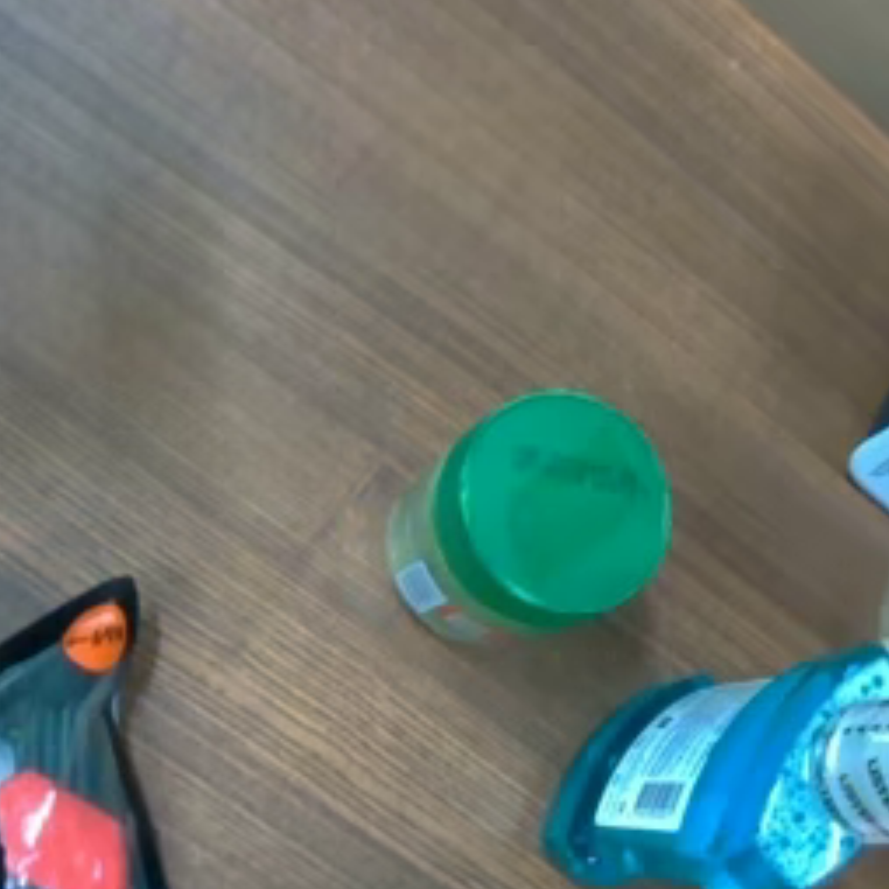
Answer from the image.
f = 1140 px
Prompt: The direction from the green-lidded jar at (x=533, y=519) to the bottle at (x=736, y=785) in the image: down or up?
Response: Down.

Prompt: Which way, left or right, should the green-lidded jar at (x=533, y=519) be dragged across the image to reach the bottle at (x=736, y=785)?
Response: Right.

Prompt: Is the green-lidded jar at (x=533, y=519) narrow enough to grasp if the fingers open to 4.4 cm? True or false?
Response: False.

